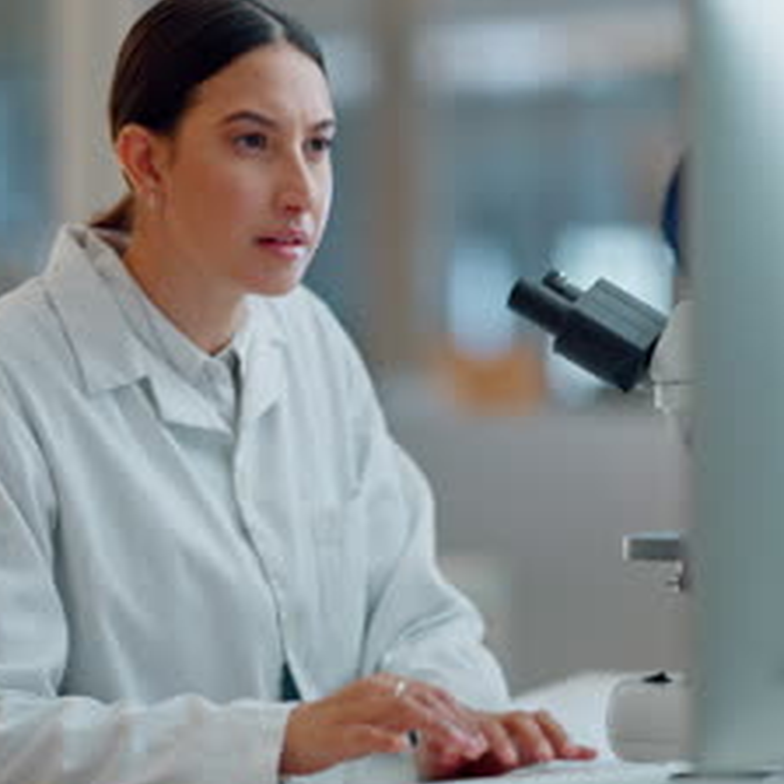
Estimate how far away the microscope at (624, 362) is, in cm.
273.7
